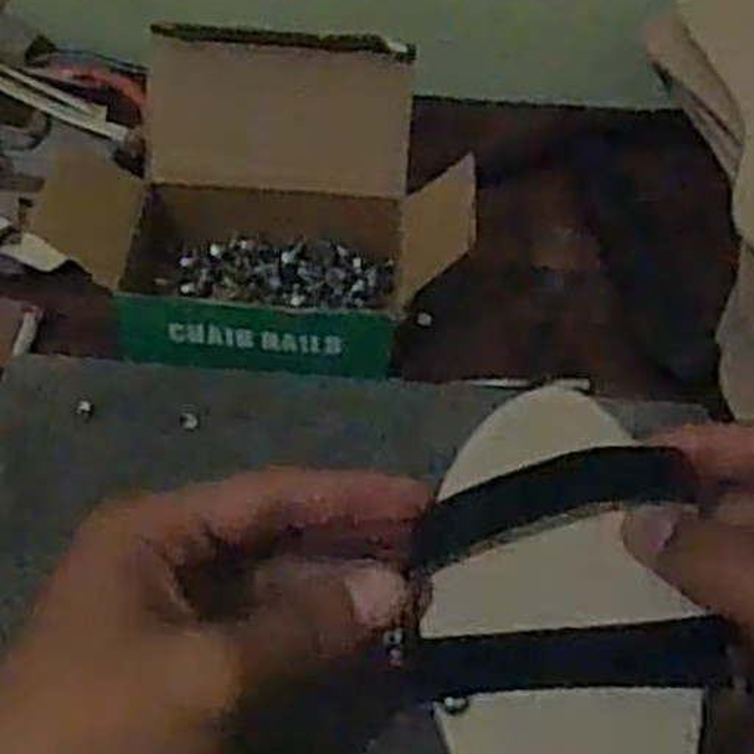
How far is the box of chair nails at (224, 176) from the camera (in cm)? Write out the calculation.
Endpoints: (28, 217), (476, 217)
Actual size ≈ 19.7 cm
Apparent size = 476 - 28 = 448 px
Focal length ≈ 1140 px
Distance = focal length × actual size / apparent size = 1140 × 19.7 / 448 = 50.1 cm
